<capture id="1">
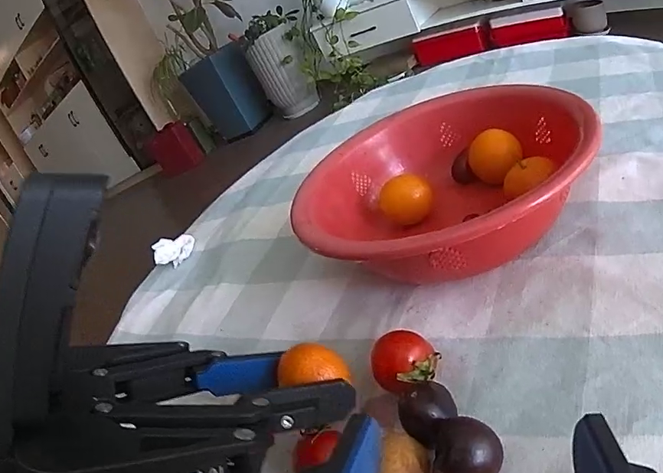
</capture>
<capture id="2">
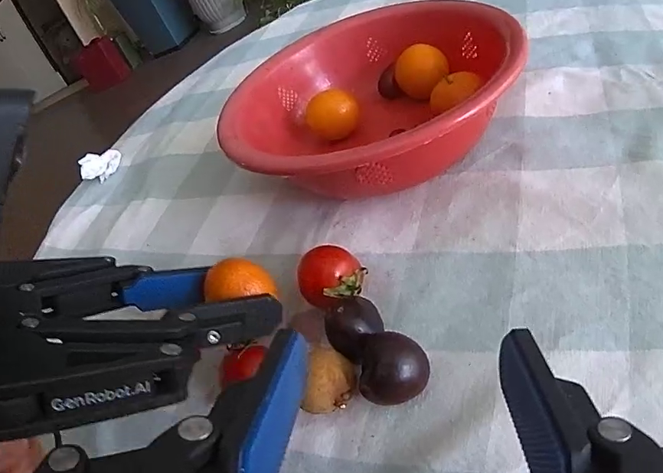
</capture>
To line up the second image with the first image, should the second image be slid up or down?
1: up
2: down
2
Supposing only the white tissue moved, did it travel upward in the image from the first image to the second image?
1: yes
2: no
1
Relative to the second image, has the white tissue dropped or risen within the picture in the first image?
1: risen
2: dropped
2
